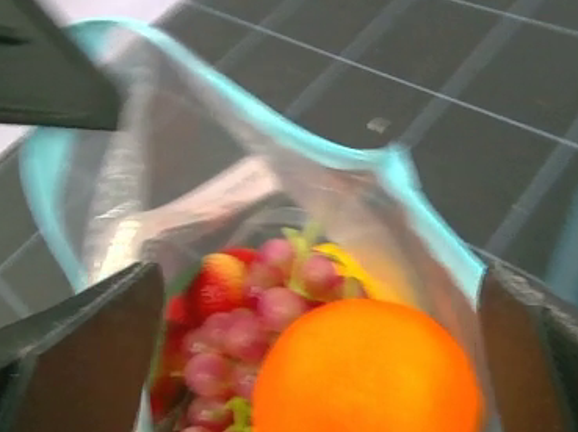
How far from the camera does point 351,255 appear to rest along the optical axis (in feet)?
0.818

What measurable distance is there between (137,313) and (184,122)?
96mm

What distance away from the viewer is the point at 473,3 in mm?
535

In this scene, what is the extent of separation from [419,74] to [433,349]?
35.3cm

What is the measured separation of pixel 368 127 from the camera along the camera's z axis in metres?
0.481

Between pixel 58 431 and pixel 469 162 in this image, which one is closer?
pixel 58 431

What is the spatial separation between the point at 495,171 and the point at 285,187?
25.4cm

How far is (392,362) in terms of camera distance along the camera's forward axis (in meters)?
0.183

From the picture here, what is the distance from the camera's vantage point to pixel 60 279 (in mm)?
477

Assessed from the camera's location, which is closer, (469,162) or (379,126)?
(469,162)

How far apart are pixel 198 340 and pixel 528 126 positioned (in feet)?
0.977

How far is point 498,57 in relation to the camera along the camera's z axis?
1.598ft

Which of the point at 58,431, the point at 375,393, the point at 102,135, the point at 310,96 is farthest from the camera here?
the point at 310,96

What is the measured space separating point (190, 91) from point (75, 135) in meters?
0.038

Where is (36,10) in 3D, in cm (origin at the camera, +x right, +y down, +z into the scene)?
(-6.8, -5.6, 17.0)

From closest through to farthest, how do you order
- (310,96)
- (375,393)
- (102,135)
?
1. (375,393)
2. (102,135)
3. (310,96)

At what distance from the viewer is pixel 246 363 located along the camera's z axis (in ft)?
0.836

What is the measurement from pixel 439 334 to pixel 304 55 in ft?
1.318

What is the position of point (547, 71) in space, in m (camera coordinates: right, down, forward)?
(0.202, -0.113, 0.465)

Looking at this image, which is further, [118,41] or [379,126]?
[379,126]

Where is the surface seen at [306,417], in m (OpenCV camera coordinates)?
(0.005, 0.059, 0.181)

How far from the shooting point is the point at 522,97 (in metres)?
0.456

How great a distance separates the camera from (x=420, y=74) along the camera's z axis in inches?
19.67
